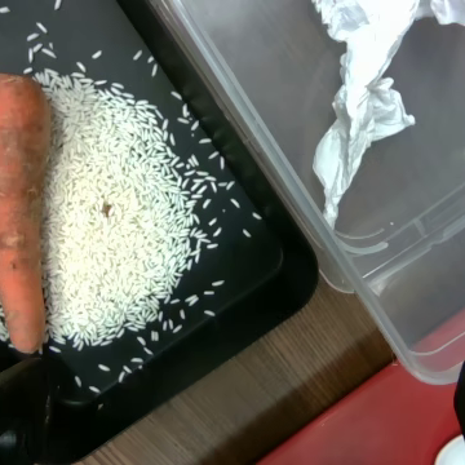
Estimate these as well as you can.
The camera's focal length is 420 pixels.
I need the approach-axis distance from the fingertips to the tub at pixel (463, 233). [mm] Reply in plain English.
Along where the gripper points, the separation between its tips and the tub at pixel (463, 233) is 174 mm.
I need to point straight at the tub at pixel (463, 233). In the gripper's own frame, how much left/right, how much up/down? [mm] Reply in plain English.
The in-plane displacement from the gripper axis to the tub at pixel (463, 233) amounts to 135 mm to the right and 48 mm down.
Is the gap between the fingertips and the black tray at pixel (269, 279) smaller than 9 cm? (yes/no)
No
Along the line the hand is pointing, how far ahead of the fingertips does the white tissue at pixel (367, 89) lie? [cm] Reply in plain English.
Looking down the gripper's axis, the fingertips are behind the white tissue at pixel (367, 89) by 14.0 cm.
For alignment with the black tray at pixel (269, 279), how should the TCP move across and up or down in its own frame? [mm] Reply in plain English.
Aligning the claw with the black tray at pixel (269, 279) in the tool frame takes 8 mm to the right and 67 mm down.
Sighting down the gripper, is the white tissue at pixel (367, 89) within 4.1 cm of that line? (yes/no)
No
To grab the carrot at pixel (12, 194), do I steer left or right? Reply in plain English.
To line up with the carrot at pixel (12, 194), the gripper must shift left.
